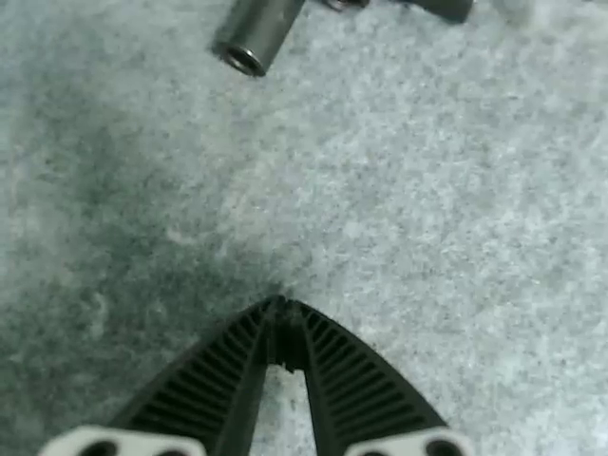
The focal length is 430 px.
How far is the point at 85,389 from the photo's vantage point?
13.0 cm

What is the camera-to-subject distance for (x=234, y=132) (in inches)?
5.65

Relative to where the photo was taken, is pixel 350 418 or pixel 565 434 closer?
pixel 350 418

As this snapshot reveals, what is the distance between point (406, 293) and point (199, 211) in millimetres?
71

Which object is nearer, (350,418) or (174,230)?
(350,418)

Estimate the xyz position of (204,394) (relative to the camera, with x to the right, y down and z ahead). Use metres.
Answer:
(-0.022, 0.033, 0.086)

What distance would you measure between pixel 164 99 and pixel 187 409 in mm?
104

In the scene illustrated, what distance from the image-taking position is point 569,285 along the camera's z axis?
0.136 m

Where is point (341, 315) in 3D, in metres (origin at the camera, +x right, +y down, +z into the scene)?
(0.008, 0.027, 0.133)

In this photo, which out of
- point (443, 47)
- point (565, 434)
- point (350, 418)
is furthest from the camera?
point (443, 47)

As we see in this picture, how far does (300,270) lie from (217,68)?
0.075 metres

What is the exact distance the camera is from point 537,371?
0.131m

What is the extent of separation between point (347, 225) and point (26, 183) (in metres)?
0.106

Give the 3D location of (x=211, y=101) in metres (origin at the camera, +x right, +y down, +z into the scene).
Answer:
(-0.035, -0.043, 0.145)

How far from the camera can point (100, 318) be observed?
13.3cm

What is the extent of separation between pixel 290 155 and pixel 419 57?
5.6cm

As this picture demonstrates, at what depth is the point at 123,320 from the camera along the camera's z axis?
5.25 inches

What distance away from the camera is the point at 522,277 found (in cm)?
13.6

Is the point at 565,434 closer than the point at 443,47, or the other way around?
the point at 565,434

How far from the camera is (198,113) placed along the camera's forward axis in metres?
0.145

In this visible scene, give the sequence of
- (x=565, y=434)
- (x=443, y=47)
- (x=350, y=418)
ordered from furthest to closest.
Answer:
(x=443, y=47)
(x=565, y=434)
(x=350, y=418)

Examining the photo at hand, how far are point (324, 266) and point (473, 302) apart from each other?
4.8 centimetres

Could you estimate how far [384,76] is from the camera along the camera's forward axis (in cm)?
14.7
